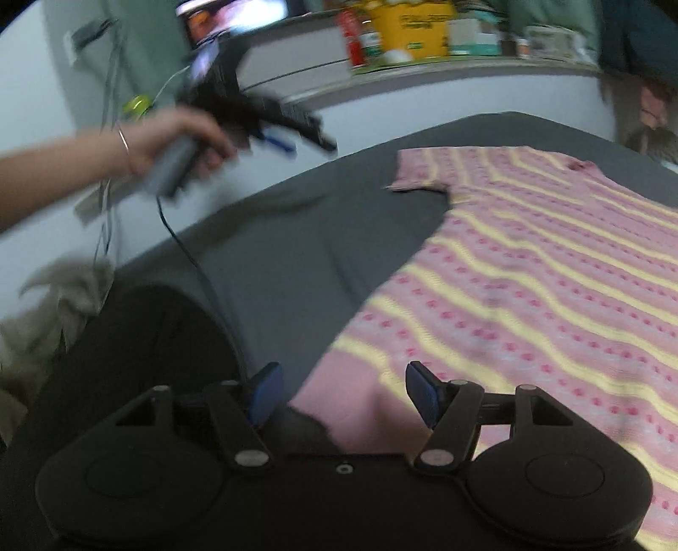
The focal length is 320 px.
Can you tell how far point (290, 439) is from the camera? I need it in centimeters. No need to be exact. I'd estimate 20 centimeters.
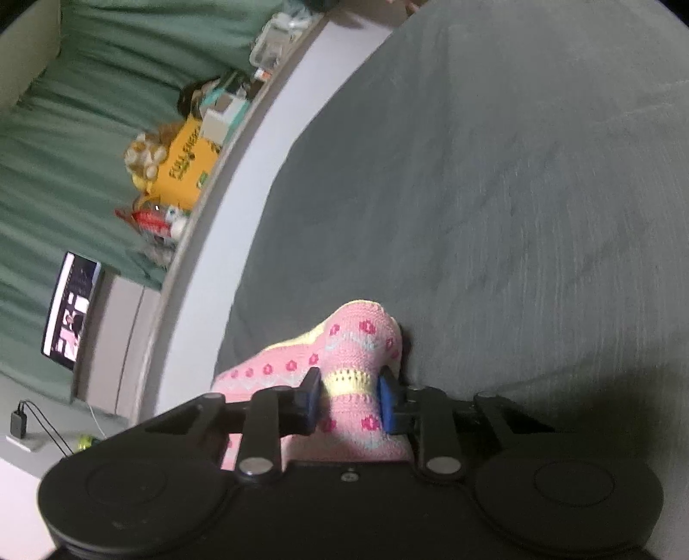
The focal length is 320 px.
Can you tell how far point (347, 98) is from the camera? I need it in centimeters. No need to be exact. I'd estimate 46 centimeters.
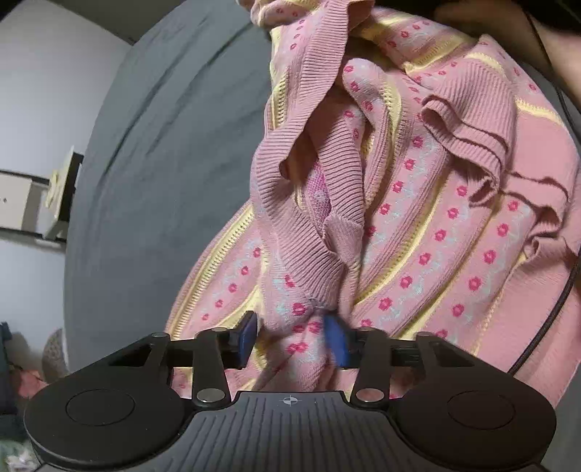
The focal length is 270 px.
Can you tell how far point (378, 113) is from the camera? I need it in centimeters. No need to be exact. I'd estimate 14 centimeters.
